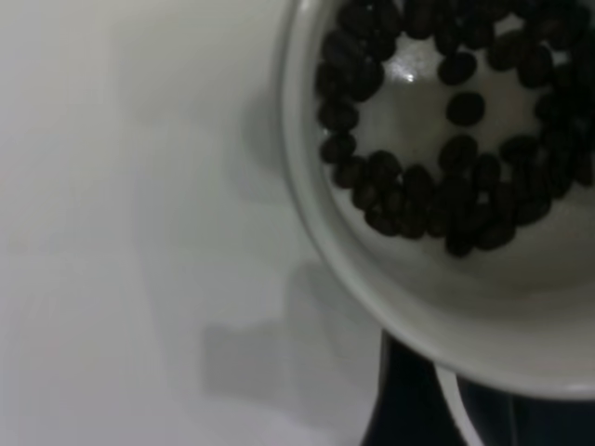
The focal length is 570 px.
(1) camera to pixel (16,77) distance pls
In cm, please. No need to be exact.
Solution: Close to 19 centimeters.
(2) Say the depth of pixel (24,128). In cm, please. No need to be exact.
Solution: 19 centimeters or so.
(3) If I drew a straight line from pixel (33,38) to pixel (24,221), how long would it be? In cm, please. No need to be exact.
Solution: They're about 6 centimeters apart.
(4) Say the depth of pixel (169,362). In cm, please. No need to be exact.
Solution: Somewhere near 20 centimeters.
